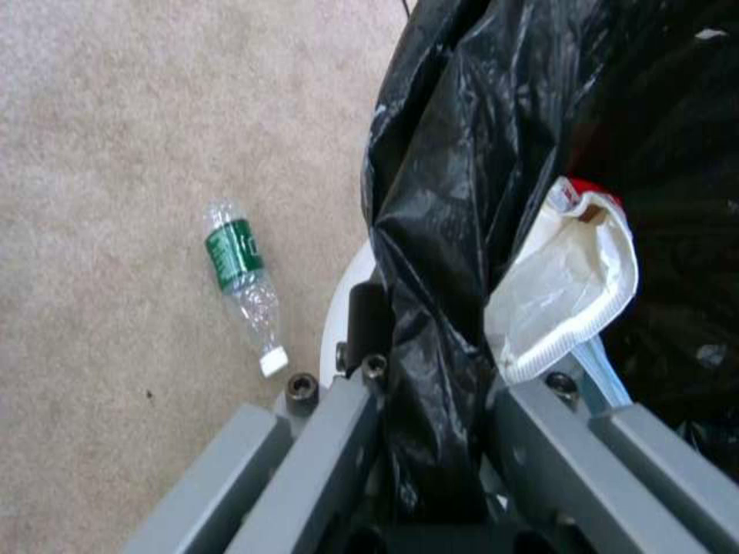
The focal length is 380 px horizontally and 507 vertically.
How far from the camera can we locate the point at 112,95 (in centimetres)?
49.7

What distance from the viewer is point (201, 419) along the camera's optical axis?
0.424 m

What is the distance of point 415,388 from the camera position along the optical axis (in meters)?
0.087

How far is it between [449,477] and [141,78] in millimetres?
601

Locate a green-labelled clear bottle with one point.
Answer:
(239, 287)

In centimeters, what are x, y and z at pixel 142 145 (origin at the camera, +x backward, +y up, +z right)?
(-49.4, 12.7, -29.5)

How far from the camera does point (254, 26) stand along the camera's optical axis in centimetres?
65.0

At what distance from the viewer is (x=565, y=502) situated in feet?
0.235

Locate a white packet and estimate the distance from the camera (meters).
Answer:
(566, 285), 0.161 meters

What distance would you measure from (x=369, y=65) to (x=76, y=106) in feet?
1.608

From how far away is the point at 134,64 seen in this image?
52.7cm

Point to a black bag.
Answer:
(447, 192)

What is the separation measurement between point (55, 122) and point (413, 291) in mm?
551

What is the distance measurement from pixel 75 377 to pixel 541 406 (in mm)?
456

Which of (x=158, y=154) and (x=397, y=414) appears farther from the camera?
(x=158, y=154)

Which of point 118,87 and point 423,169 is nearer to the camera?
point 423,169

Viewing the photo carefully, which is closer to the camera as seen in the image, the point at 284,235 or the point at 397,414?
the point at 397,414

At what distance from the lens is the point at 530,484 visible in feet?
0.270

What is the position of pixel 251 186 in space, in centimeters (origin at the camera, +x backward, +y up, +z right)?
(-54.7, 9.5, -16.7)

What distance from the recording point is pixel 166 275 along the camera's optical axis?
457mm
